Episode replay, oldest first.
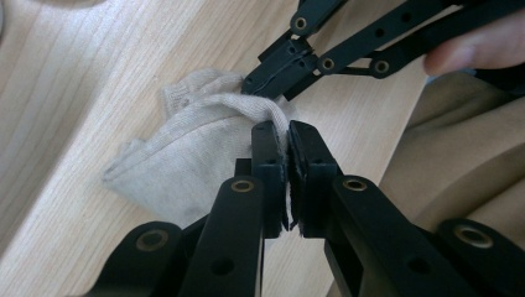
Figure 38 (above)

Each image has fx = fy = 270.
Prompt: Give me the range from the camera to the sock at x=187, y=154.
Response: Approximately 12.6 cm

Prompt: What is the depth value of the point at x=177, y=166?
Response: Approximately 12.6 cm

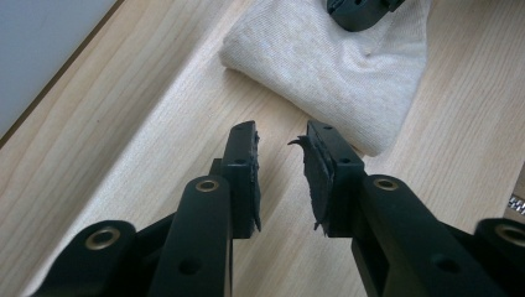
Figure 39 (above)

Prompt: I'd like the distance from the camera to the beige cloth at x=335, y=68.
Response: Approximately 11.9 cm

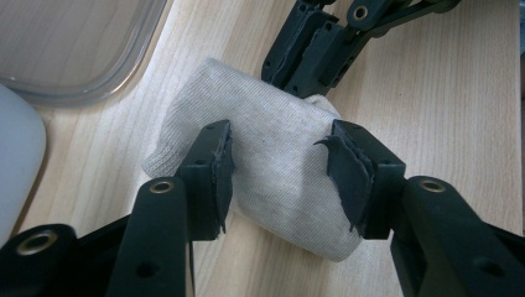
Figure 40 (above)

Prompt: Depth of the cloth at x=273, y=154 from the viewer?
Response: Approximately 10.6 cm

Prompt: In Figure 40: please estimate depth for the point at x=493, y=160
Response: Approximately 13.0 cm

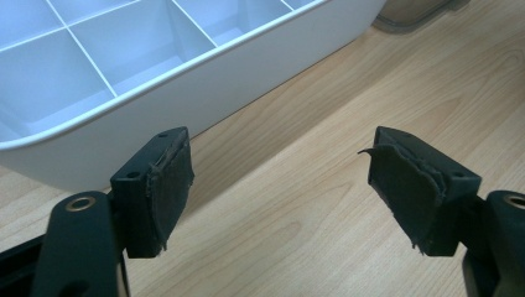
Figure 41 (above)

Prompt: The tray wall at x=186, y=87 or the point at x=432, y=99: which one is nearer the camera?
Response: The tray wall at x=186, y=87

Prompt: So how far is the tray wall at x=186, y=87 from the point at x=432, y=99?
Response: Approximately 21.6 cm

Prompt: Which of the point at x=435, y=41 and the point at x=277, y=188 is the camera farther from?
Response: The point at x=435, y=41

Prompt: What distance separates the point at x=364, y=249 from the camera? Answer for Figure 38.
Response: Approximately 5.6 cm

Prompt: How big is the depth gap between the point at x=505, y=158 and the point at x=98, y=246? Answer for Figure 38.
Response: Approximately 5.3 cm

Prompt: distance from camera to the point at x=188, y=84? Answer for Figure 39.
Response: Approximately 13.2 cm

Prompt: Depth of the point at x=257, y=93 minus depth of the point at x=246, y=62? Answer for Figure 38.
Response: Approximately -3.0 cm

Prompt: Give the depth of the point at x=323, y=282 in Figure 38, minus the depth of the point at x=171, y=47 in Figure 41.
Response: -2.9 cm

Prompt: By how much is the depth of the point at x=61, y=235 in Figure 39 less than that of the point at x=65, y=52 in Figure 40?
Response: 3.2 cm

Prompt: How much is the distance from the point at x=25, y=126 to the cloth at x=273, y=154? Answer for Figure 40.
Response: Approximately 10.7 cm

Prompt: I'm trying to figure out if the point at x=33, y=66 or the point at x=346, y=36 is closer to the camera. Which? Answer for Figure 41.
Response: The point at x=33, y=66

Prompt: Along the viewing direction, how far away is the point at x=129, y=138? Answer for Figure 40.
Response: Approximately 13.4 cm

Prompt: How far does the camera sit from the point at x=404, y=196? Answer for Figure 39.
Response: Approximately 6.9 cm

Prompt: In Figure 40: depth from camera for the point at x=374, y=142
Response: Approximately 8.3 cm

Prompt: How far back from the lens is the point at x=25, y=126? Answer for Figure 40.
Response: Approximately 11.5 cm

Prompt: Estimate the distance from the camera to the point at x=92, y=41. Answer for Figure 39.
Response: Approximately 13.0 cm

